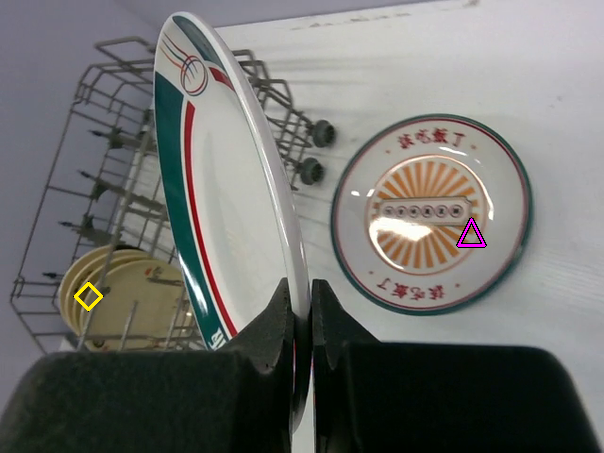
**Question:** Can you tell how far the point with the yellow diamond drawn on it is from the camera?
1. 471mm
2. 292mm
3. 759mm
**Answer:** 1

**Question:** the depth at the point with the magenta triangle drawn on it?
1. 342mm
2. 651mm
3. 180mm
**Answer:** 1

